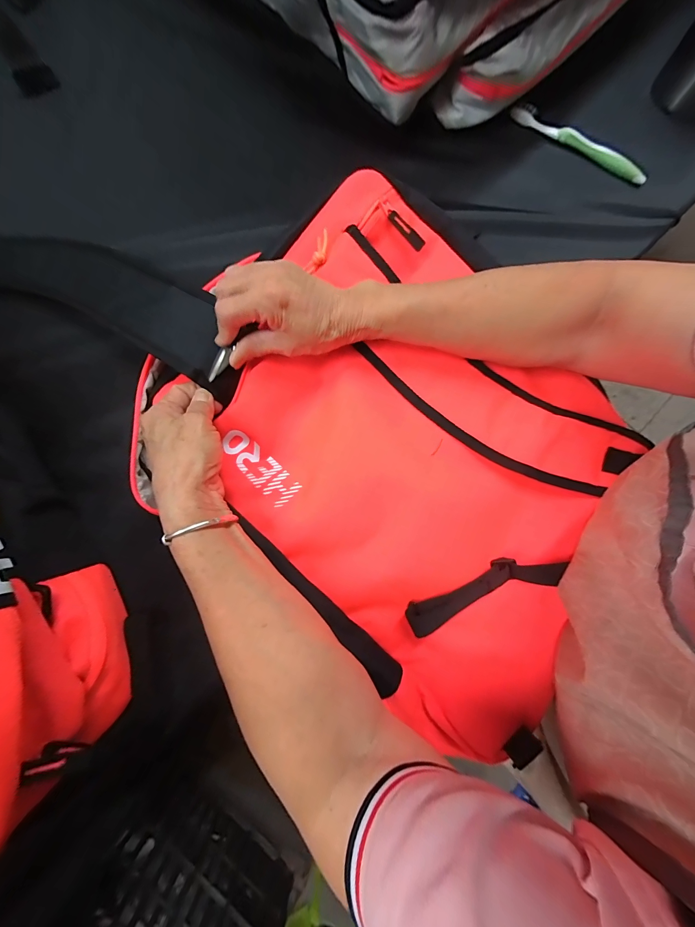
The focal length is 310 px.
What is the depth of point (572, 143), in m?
0.388
